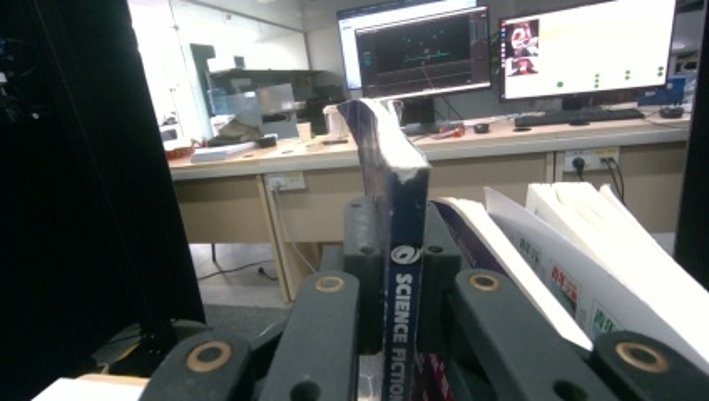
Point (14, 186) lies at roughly 1.1 metres from the camera.
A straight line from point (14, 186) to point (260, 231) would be 0.9 metres long.
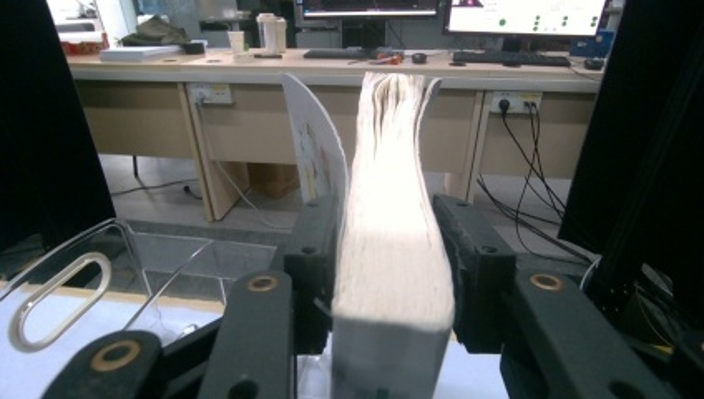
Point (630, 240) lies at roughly 1.1 metres from the camera.
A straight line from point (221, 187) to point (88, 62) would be 0.7 metres long.
